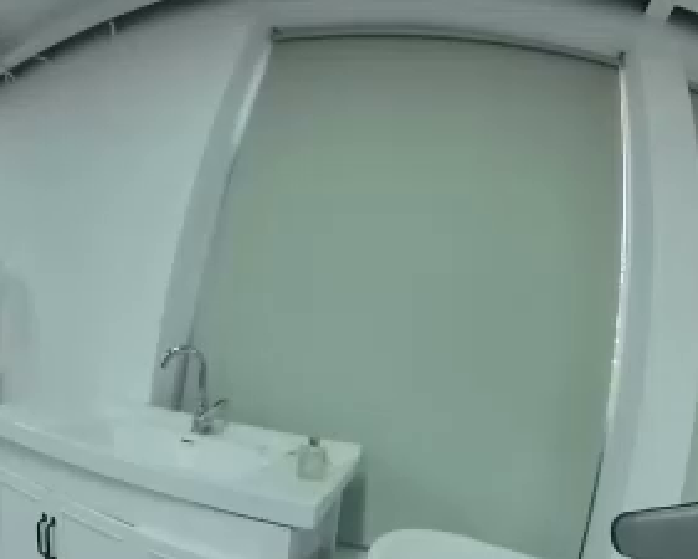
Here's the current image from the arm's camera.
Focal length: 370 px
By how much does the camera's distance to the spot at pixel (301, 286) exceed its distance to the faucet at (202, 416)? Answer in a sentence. The camera's distance to the spot at pixel (301, 286) is greater than its distance to the faucet at (202, 416) by 32.3 cm.
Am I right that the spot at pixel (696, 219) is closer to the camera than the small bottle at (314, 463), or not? nope
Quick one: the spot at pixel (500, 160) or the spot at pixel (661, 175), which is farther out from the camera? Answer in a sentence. Of the pair the spot at pixel (661, 175) and the spot at pixel (500, 160), the one farther out is the spot at pixel (500, 160).
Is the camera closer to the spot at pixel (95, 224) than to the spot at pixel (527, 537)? nope
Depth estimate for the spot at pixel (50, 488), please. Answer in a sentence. Looking through the camera, the spot at pixel (50, 488) is about 69.5 cm away.
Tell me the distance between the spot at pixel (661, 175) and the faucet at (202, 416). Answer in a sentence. The distance separating the spot at pixel (661, 175) and the faucet at (202, 416) is roughly 170.0 cm.
